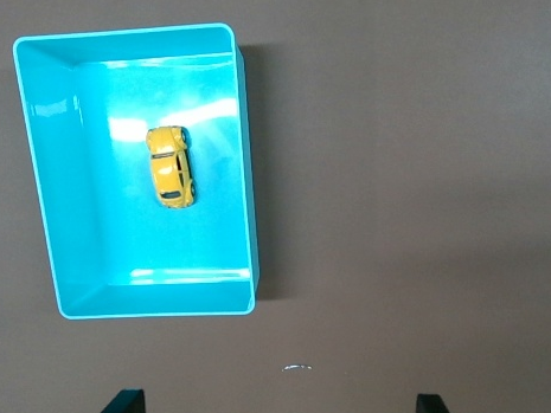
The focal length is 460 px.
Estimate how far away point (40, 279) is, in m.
0.647
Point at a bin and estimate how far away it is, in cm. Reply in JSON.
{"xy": [248, 194], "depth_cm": 53.2}
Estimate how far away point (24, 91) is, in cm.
49.7
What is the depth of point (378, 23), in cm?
55.6
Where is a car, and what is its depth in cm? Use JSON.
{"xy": [172, 167], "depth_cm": 57.1}
